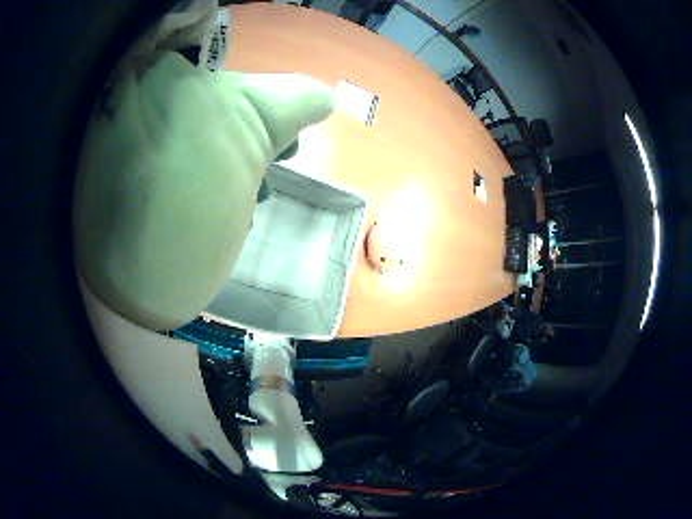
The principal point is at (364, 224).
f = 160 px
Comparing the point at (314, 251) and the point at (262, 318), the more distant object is the point at (314, 251).
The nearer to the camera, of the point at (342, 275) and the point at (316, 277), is the point at (342, 275).
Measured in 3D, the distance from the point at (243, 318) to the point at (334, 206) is 261 mm.
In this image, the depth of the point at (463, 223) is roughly 672 mm.
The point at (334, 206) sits 338 mm from the camera.
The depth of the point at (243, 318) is 167 mm.
